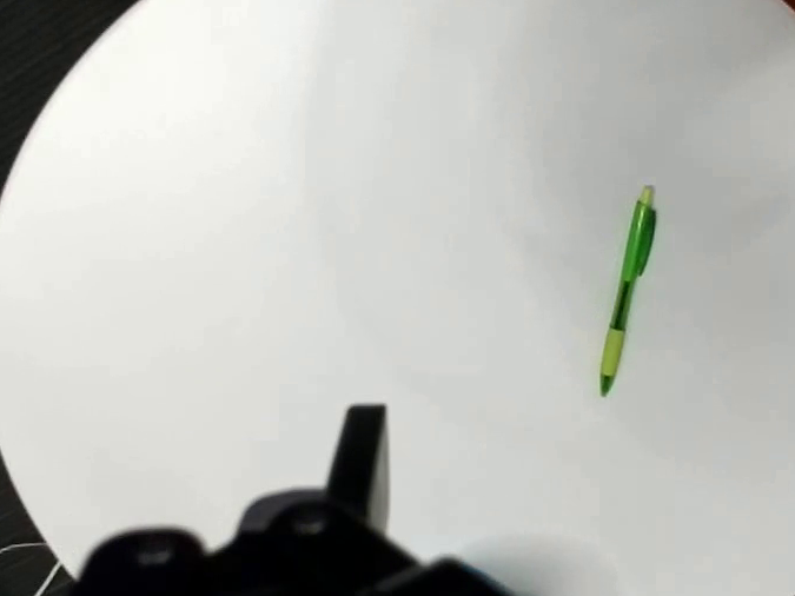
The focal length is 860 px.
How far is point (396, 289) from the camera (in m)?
0.525
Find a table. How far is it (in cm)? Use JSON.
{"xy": [225, 209], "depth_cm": 50.1}
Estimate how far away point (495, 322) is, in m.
0.537
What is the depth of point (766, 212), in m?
0.519
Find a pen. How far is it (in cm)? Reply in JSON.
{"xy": [625, 296], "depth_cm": 53.2}
